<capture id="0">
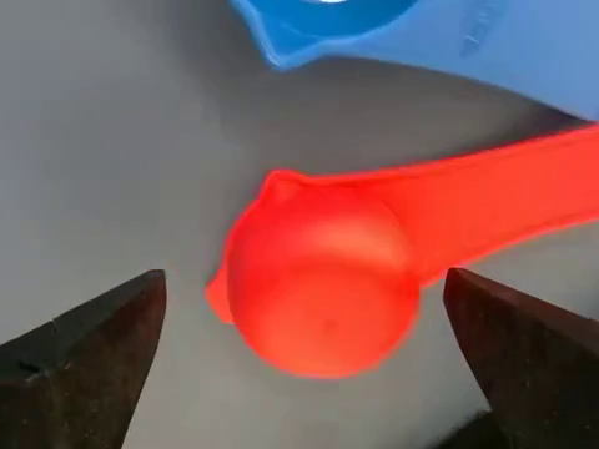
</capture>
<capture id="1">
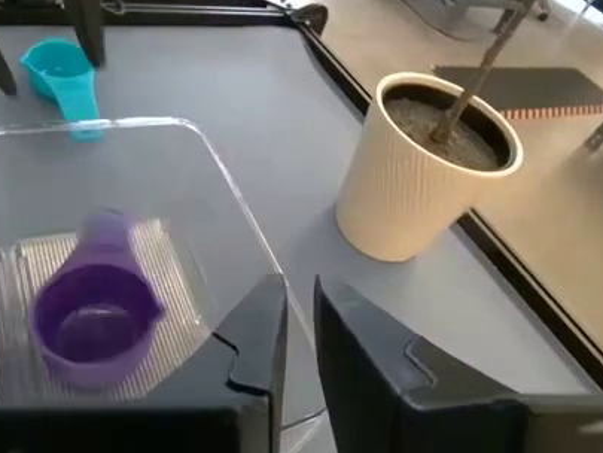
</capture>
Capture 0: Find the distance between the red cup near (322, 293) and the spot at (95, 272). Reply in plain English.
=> Looks like 82 millimetres.
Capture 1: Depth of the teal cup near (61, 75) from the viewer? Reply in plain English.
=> Roughly 483 millimetres from the viewpoint.
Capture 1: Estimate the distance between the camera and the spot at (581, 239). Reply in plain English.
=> That's 2213 millimetres.
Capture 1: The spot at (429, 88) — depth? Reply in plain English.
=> About 445 millimetres from the camera.
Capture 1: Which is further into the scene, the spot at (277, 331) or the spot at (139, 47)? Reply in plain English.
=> The farther one is the spot at (139, 47).
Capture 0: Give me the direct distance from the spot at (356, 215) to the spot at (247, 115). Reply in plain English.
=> Best guess: 44 millimetres.
